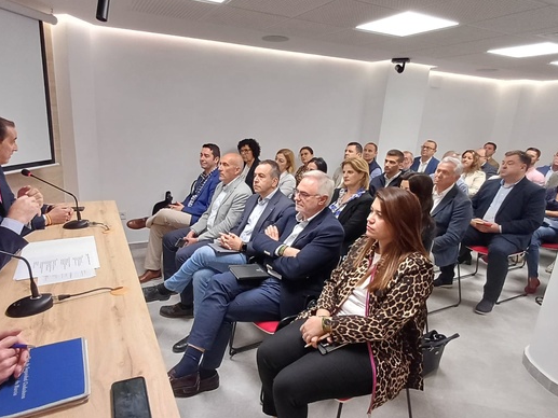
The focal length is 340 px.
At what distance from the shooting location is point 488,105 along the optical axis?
720 centimetres

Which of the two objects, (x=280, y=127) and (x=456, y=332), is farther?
(x=280, y=127)

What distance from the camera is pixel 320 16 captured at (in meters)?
3.10

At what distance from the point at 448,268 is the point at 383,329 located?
2504 millimetres

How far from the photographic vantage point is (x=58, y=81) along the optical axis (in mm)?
3403

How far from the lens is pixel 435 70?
20.4 feet

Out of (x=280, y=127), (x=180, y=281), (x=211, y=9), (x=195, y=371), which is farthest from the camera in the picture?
(x=280, y=127)

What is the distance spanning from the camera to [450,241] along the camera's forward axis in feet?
9.70

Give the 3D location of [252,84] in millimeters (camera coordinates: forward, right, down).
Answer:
(4691, -394, -1698)

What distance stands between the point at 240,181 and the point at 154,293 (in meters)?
1.22

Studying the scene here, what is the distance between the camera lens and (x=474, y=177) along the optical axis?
4.79m

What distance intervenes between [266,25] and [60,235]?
2719 millimetres

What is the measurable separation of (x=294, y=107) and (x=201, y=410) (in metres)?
4.24

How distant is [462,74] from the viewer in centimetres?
659

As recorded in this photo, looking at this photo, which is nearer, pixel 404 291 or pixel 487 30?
pixel 404 291

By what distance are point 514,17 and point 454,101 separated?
4.04m

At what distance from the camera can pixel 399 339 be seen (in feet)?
4.95

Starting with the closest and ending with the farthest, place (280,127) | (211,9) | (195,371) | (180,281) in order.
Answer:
(195,371)
(180,281)
(211,9)
(280,127)

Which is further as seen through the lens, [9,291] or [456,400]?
[456,400]

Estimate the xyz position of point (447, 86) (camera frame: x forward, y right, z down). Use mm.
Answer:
(6625, 3007, -2217)

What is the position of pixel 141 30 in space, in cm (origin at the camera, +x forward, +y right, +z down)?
(379, -157, -203)

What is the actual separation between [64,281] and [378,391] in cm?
134

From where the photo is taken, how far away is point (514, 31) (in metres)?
3.43
